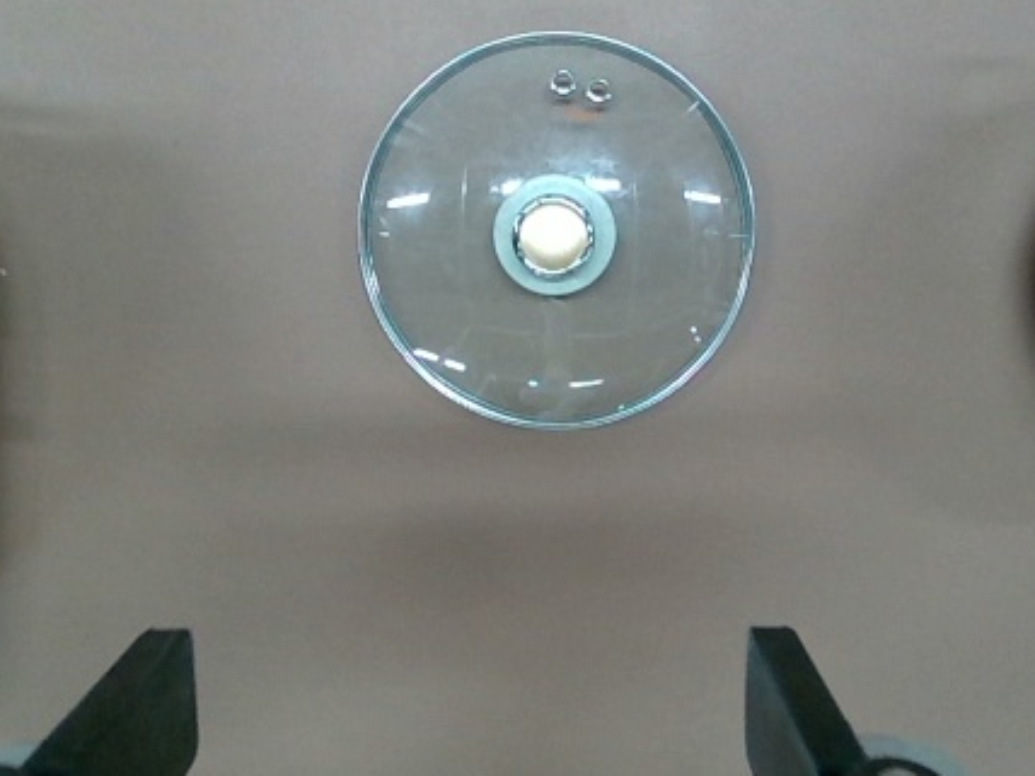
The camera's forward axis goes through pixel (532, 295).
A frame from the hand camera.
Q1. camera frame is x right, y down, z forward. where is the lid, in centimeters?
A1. (1.4, -3.5, 52.6)

